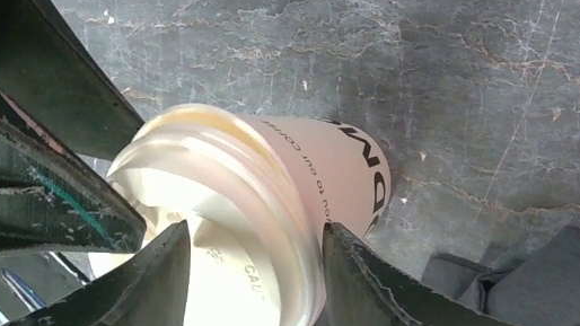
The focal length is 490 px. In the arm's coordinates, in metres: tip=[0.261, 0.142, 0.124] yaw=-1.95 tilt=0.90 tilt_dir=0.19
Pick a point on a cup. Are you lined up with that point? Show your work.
Cup: at (257, 176)
Spot straight below the gripper: (255, 232)
Offset right in the image ≈ 0.005 m
Offset up in the image ≈ 0.018 m
Image right, in the arm's axes = (cos(yaw), sin(yaw)) = (cos(-1.95), sin(-1.95)) = (-0.370, -0.929)
Image up, in the arm's axes = (-sin(yaw), cos(yaw)) = (0.929, -0.370)
Move = offset right · image right + offset up · image up = 0.005 · (-0.370, -0.929) + 0.018 · (0.929, -0.370) = (0.015, -0.011) m
Target = tip + move = (0.261, 0.142) + (0.015, -0.011) = (0.276, 0.131) m
Length of the move = √(0.015² + (-0.011)²) = 0.019 m
Lined up (within 0.02 m)? 0.019 < 0.02, so yes
